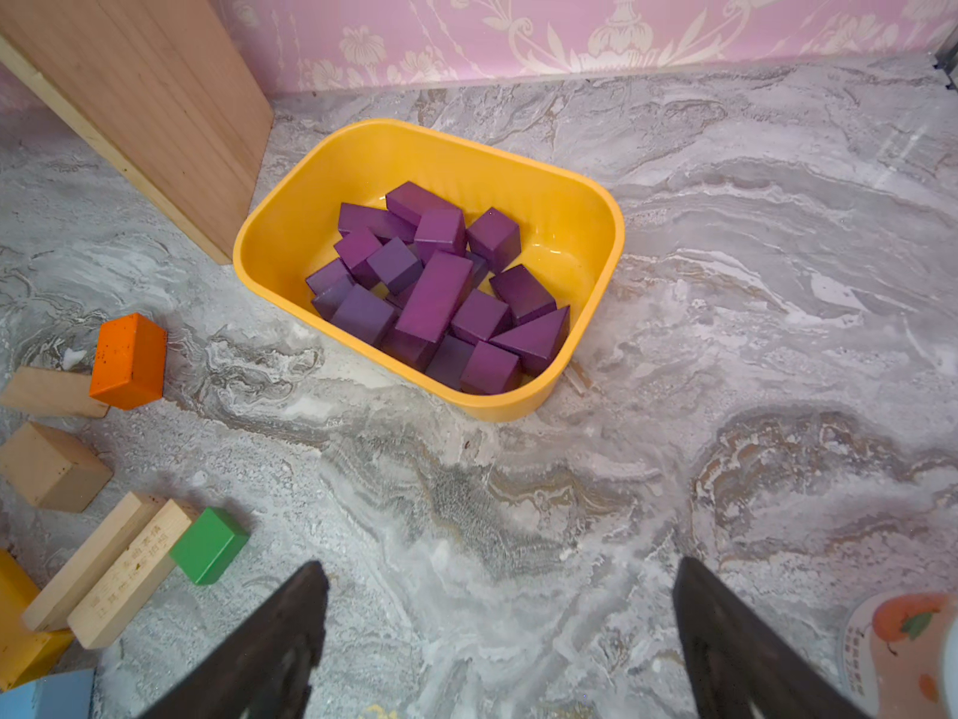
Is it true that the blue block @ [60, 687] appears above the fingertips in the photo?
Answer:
no
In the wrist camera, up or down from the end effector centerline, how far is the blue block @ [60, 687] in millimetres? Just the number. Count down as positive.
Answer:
160
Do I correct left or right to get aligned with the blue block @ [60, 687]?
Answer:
left
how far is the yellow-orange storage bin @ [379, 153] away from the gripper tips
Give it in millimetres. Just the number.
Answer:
328
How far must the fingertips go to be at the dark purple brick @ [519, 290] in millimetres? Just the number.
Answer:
215
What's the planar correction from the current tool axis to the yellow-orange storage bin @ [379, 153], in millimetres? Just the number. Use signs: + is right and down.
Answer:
(-97, -76)
